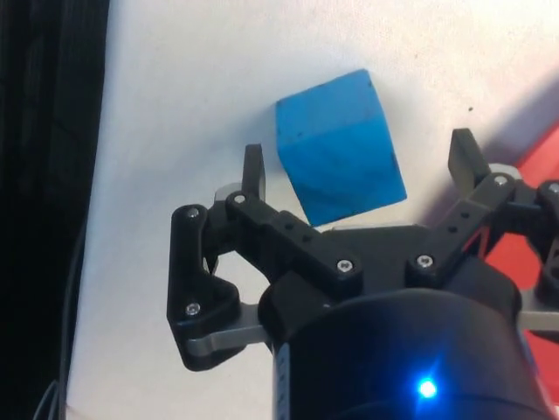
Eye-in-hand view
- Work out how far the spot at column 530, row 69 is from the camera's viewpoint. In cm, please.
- The spot at column 530, row 69 sits about 26.8 cm away.
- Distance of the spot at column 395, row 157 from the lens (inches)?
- The spot at column 395, row 157 sits about 9.4 in away.
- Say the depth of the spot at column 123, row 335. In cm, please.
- Somewhere near 38.5 cm.
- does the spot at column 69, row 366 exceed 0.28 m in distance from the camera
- yes
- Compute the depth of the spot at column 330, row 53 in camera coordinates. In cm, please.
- Approximately 26.1 cm.
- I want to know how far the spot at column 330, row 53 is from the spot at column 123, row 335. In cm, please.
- It's about 24.8 cm.
